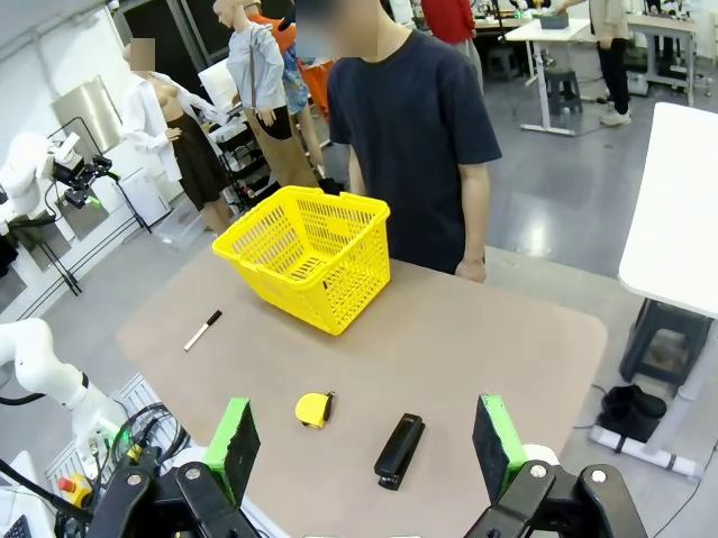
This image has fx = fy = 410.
In this image, which is closer: pixel (x=688, y=112) or pixel (x=21, y=309)? Answer: Pixel (x=688, y=112).
distance camera the marker at (x=203, y=329) Answer: 43.2 in.
Let me know the depth of pixel (x=426, y=476). Answer: 22.5 in.
